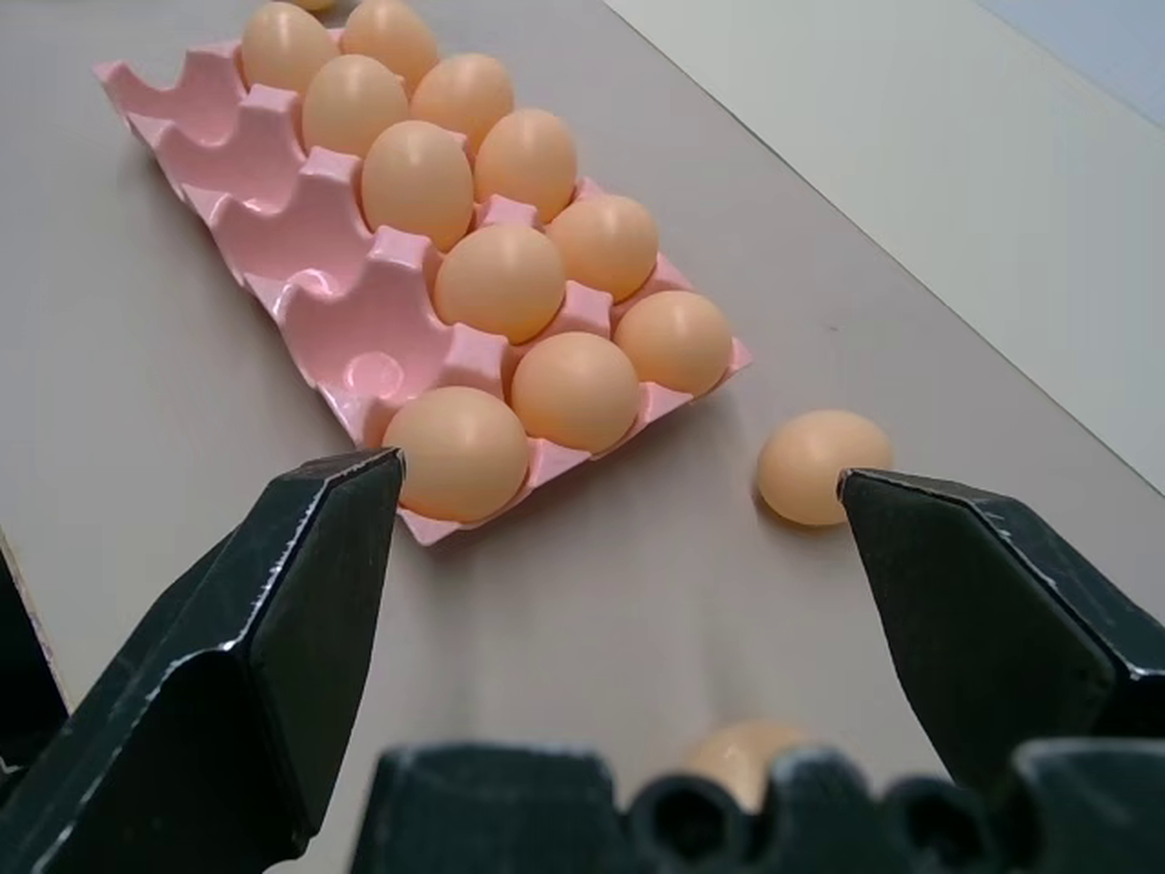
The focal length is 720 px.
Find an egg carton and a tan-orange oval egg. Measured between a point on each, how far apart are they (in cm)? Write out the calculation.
Egg carton: pixel (374, 314), depth ~ 23.1 cm
Tan-orange oval egg: pixel (419, 177), depth ~ 24.1 cm
Gap across the image ~ 4.9 cm
Depth gap = 24.1 - 23.1 = 1.0 cm
Straight-line distance = sqrt(gap across the image**2 + depth gap**2) = sqrt(4.9**2 + 1.0**2) = 5.0 cm
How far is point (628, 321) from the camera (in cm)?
24.2
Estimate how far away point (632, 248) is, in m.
0.25
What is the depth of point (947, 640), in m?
0.08
